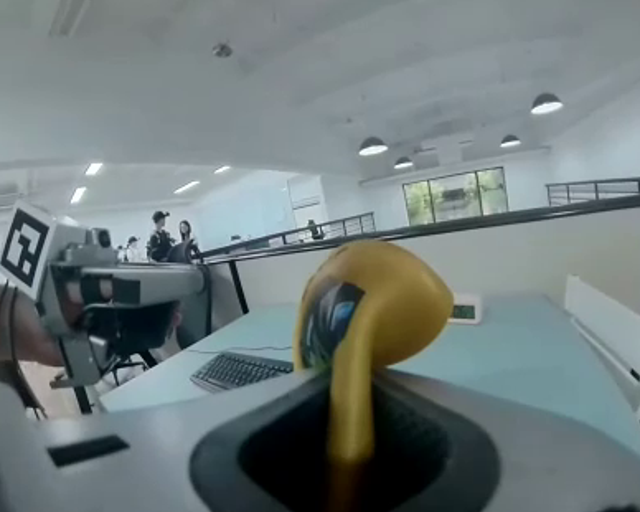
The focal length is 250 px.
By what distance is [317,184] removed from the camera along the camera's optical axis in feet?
19.462

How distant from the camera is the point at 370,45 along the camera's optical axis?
2.881m

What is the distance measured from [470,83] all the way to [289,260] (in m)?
5.352

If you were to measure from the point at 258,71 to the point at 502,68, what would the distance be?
14.522 feet

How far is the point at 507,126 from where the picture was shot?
4.923m

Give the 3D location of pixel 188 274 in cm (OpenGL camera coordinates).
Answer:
(-11.2, -1.7, -20.3)

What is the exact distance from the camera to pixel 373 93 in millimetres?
4064

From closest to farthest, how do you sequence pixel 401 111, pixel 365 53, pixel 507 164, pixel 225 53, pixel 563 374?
1. pixel 563 374
2. pixel 225 53
3. pixel 365 53
4. pixel 401 111
5. pixel 507 164

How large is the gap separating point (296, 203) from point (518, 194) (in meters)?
6.063

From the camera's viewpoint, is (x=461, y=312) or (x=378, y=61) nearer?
(x=461, y=312)

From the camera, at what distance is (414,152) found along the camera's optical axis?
6236 millimetres

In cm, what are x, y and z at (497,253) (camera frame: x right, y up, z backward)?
(58.8, 0.1, -69.9)

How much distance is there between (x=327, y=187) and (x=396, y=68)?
3248 millimetres

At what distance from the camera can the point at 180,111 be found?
2649 mm

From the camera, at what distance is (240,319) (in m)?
1.086

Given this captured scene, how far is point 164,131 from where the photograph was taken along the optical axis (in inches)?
100.56

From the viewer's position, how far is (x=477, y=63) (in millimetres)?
3127

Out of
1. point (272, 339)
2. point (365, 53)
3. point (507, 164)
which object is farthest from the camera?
point (507, 164)

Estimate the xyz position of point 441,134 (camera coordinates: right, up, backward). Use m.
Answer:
(3.257, 3.318, -5.755)

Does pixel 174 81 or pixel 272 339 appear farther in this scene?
pixel 174 81

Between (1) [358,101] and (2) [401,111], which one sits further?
(2) [401,111]

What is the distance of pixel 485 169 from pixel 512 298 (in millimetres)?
6721

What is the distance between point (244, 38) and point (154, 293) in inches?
148.53
